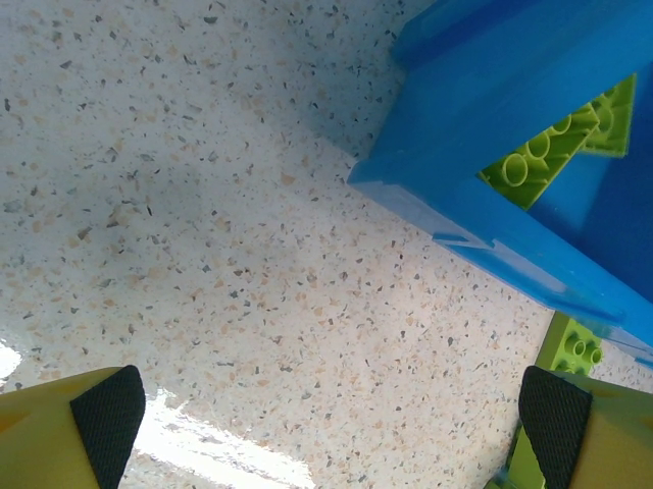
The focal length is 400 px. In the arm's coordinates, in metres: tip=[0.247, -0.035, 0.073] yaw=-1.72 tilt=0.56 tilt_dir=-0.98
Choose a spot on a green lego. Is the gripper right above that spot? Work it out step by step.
Green lego: pixel (608, 140)
Spot straight below the gripper: (262, 316)
Gap right in the picture ≈ 0.170 m
Gap up in the picture ≈ 0.074 m
Picture right, in the arm's axes = (cos(yaw), sin(yaw)) = (cos(-1.72), sin(-1.72)) = (-0.149, -0.989)
Picture up, in the arm's axes = (-sin(yaw), cos(yaw)) = (0.989, -0.149)
Move = gap right × picture right + gap up × picture up = 0.170 × (-0.149, -0.989) + 0.074 × (0.989, -0.149) = (0.048, -0.179) m
Target = tip + move = (0.247, -0.035) + (0.048, -0.179) = (0.295, -0.214) m
Distance to move = √(0.048² + (-0.179)²) = 0.185 m
Lined up (within 0.02 m)? 0.185 ≥ 0.02, so no
